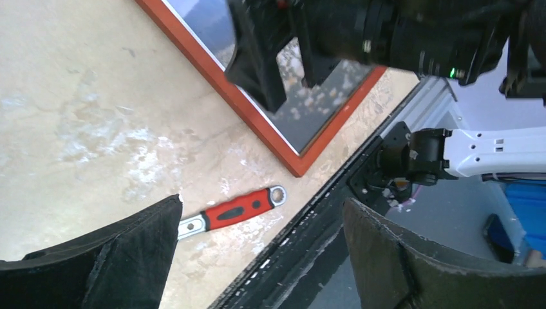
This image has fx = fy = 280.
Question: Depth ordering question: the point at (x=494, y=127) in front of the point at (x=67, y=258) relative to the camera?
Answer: No

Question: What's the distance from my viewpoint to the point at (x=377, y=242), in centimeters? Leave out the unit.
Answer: 9.9

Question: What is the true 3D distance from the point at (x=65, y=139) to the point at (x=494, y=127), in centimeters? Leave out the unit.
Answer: 83.6

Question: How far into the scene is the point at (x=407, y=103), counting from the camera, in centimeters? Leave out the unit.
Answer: 60.3

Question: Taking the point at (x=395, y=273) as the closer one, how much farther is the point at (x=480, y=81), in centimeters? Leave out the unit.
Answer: 53.0

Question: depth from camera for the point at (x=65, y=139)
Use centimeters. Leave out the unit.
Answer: 32.3

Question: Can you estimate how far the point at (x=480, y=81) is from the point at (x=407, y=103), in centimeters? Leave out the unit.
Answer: 18.0

